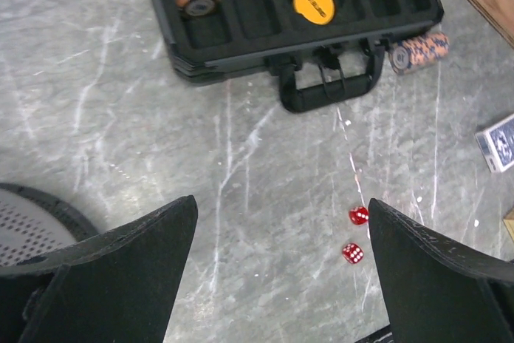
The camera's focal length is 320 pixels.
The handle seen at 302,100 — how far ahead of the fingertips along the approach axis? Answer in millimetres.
201 mm
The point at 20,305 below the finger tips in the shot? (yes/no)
yes
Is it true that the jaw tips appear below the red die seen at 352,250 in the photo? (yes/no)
no
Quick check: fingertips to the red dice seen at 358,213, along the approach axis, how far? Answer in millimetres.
121 mm
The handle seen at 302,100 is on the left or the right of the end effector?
right
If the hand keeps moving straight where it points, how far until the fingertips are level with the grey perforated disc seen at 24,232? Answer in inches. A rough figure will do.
1 in
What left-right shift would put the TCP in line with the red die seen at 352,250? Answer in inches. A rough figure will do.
right by 3 in
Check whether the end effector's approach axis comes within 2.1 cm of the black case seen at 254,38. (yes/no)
no
